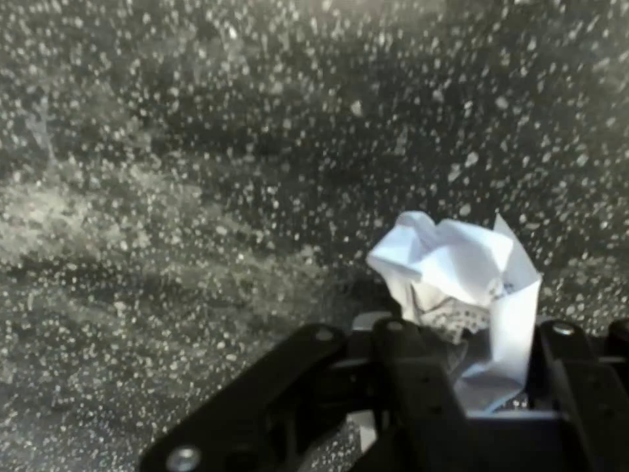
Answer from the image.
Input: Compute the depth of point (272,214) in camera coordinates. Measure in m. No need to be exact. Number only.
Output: 0.17
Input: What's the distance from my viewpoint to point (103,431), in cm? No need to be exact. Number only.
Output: 23
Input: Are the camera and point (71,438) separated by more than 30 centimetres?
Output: No
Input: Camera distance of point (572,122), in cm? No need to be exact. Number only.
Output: 14
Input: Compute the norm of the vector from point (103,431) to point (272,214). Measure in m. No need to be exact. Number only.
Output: 0.14
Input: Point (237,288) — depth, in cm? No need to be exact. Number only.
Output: 18
